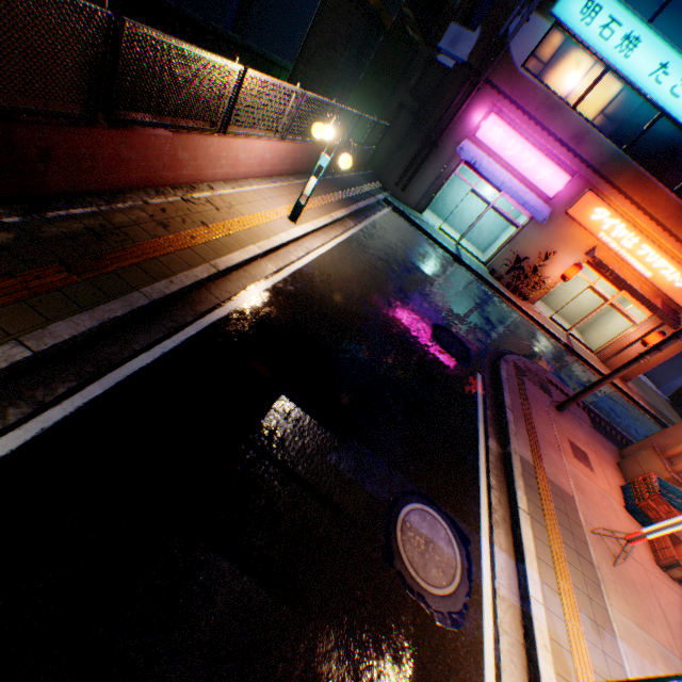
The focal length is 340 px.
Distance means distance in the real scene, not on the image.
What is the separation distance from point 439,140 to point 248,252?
13293mm

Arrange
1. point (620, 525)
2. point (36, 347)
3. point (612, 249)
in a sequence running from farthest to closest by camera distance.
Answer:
point (612, 249)
point (620, 525)
point (36, 347)

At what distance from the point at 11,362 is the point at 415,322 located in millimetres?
7621

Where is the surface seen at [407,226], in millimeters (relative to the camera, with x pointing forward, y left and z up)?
(15508, -3029, 5210)

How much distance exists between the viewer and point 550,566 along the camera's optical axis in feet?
16.7

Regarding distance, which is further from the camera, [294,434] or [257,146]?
[257,146]

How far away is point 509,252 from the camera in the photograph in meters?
17.1

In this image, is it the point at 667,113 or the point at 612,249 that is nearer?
the point at 667,113

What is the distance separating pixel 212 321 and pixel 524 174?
16.2 metres

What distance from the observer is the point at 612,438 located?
35.0 ft

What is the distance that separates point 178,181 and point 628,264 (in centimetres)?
1868

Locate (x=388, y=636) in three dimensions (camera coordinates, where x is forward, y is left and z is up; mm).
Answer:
(3402, -473, -2950)

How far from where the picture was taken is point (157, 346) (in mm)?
4164

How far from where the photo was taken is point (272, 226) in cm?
756

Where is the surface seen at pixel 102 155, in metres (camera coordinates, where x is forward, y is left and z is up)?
(4.70, 3.28, 2.56)

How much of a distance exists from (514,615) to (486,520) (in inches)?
46.6

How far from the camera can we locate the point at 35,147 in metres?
3.92

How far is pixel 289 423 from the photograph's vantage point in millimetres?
4484

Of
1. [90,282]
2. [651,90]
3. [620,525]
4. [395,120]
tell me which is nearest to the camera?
[90,282]

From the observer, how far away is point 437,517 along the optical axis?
481cm

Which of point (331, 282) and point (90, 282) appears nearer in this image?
point (90, 282)

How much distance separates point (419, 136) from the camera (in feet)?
52.3

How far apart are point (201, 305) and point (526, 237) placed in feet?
54.7
